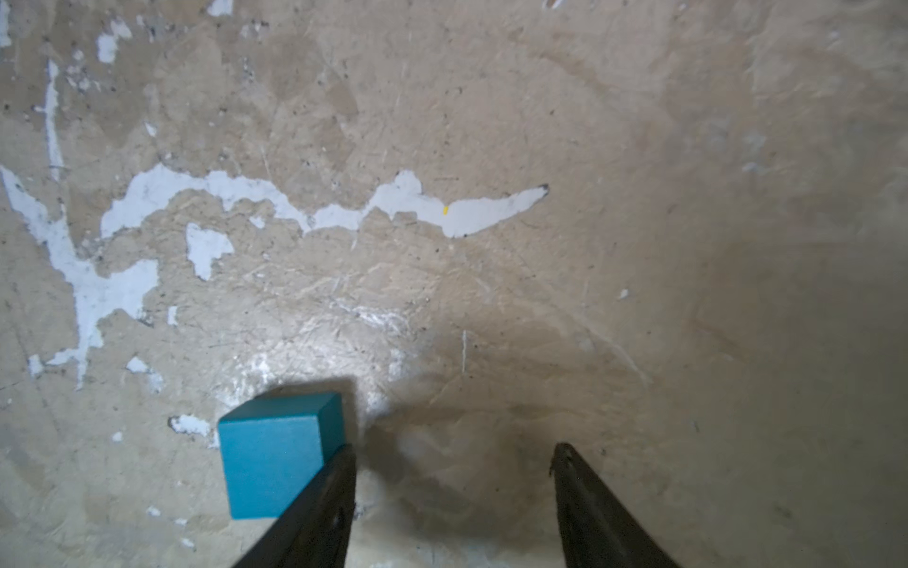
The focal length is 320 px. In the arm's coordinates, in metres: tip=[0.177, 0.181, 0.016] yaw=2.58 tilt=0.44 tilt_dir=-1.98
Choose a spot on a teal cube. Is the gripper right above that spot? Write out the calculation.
Teal cube: at (275, 457)
Going straight down, the gripper lands at: (451, 447)
Gap right in the image ~ -0.049 m
Gap up in the image ~ 0.005 m (as if seen from straight overhead; perspective puts the point's pixel below the landing spot)
Image right, in the arm's axes = (cos(yaw), sin(yaw)) = (cos(2.58), sin(2.58)) = (-0.846, 0.533)
Image up, in the arm's axes = (-sin(yaw), cos(yaw)) = (-0.533, -0.846)
Move = gap right * image right + gap up * image up = -0.049 * (-0.846, 0.533) + 0.005 * (-0.533, -0.846) = (0.039, -0.030) m
New position = tip + move = (0.177, 0.181) + (0.039, -0.030) = (0.216, 0.151) m
Distance to move = sqrt(0.039**2 + (-0.030)**2) = 0.049 m
Lined up (within 0.02 m)? 0.049 >= 0.02, so no
